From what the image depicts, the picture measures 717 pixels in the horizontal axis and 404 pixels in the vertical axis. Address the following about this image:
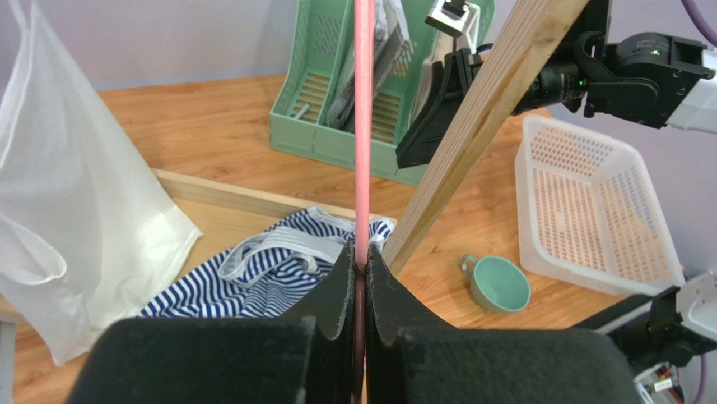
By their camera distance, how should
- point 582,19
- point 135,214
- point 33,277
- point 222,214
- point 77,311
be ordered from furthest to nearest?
point 222,214 → point 135,214 → point 77,311 → point 582,19 → point 33,277

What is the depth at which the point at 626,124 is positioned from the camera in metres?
0.810

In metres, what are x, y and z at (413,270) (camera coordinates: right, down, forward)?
(0.083, 0.109, 0.613)

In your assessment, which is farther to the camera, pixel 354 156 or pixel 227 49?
pixel 227 49

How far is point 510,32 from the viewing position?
0.706 ft

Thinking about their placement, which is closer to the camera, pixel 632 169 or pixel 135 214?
pixel 135 214

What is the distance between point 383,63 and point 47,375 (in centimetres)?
61.0

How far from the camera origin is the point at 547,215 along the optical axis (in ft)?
2.418

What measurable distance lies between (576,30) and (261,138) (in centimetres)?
54.3

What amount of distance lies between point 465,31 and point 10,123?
0.409 m

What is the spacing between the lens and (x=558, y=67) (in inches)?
13.76

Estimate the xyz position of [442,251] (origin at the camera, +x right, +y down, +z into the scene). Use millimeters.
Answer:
(140, 81, 645)

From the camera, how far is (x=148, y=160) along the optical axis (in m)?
0.624

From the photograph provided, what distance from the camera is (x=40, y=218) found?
0.303 meters

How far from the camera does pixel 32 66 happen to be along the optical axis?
0.310 metres

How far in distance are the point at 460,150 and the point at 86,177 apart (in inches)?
15.29

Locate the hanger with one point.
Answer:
(362, 127)

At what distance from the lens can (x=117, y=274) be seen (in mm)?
492
